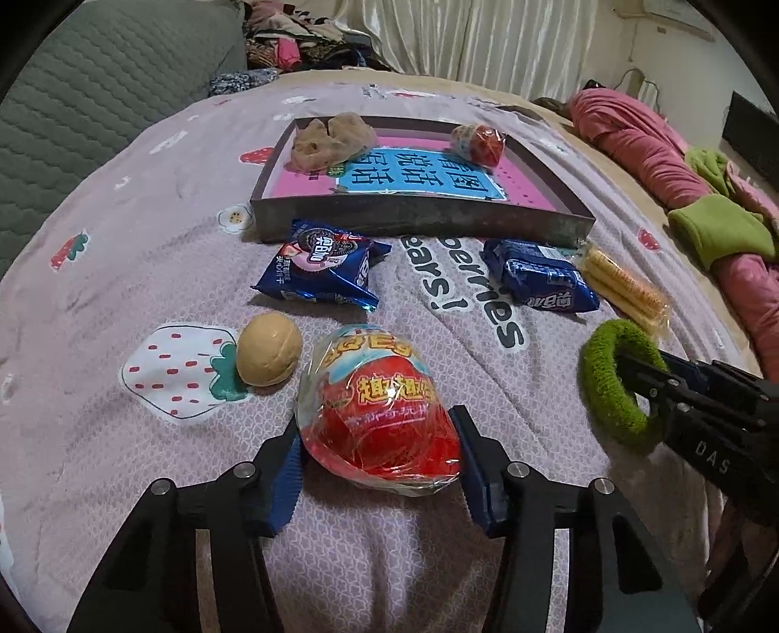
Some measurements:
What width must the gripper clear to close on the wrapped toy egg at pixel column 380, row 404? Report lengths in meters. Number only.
0.047
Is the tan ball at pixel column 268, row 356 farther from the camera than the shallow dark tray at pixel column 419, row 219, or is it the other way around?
shallow dark tray
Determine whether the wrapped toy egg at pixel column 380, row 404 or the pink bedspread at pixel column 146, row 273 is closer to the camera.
wrapped toy egg
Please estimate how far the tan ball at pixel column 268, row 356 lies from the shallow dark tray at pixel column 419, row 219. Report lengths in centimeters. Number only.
15.3
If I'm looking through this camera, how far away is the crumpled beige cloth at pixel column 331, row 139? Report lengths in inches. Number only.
10.1
